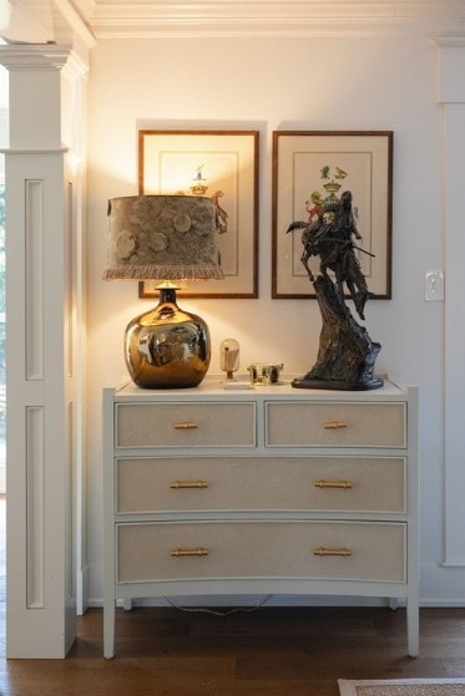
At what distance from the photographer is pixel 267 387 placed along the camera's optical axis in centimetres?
298

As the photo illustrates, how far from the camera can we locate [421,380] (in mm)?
3284

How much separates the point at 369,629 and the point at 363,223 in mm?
1548

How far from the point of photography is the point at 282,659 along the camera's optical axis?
2.86m

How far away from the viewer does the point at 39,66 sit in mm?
2793

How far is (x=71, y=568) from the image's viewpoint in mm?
3062

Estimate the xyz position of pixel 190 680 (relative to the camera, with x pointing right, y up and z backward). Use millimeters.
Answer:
(-136, -1078, -2727)

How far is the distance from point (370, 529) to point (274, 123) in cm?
161

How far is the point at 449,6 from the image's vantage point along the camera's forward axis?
10.3ft

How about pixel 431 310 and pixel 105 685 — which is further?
pixel 431 310

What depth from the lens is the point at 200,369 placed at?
2.94 metres

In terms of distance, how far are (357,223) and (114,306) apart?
3.37 feet

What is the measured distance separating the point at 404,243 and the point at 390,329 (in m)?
0.35

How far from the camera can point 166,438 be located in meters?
2.82

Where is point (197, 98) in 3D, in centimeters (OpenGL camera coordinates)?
(-14, 100, -325)

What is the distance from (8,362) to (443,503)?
177cm

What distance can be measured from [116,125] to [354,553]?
6.14ft

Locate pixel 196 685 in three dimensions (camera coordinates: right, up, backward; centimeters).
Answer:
(-11, -108, -269)

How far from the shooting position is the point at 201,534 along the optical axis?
2.84 m

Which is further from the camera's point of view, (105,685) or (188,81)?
(188,81)

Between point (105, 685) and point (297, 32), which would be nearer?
point (105, 685)
